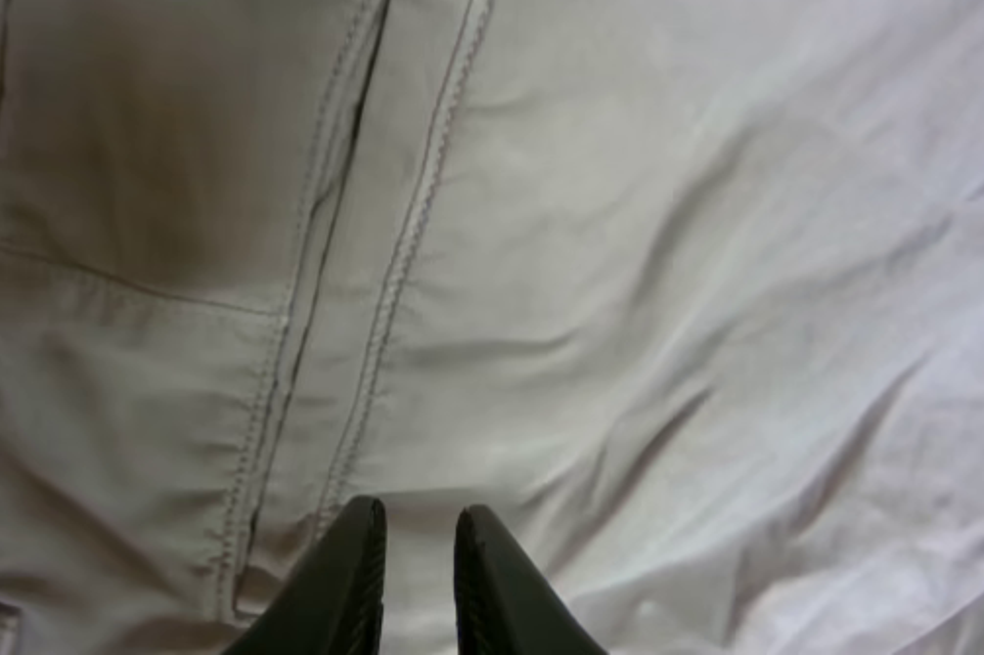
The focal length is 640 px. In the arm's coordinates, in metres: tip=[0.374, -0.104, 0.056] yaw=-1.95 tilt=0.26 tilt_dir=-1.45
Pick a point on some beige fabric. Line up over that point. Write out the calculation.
Beige fabric: at (542, 233)
Where the gripper would land: (372, 388)
Error right in the image ≈ 0.039 m
Error up in the image ≈ 0.033 m
Image right, in the arm's axes = (cos(yaw), sin(yaw)) = (cos(-1.95), sin(-1.95)) = (-0.370, -0.929)
Image up, in the arm's axes = (-sin(yaw), cos(yaw)) = (0.929, -0.370)
Move = error right × image right + error up × image up = 0.039 × (-0.370, -0.929) + 0.033 × (0.929, -0.370) = (0.016, -0.048) m
Goal = tip + move = (0.374, -0.104) + (0.016, -0.048) = (0.390, -0.152) m
Length of the move = √(0.016² + (-0.048)²) = 0.051 m
Already lined up (within 0.02 m)? 0.051 ≥ 0.02, so no
